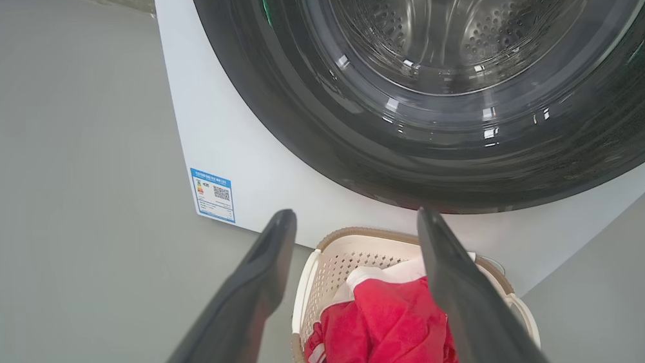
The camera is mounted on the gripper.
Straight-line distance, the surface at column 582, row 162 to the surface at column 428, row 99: 16.7 cm.
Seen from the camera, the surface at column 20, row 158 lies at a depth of 64.1 cm.
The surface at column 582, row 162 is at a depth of 27.4 cm.
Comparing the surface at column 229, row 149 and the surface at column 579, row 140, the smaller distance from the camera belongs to the surface at column 579, row 140.
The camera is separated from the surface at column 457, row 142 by 32.9 cm.
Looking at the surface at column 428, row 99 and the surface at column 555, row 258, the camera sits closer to the surface at column 428, row 99.
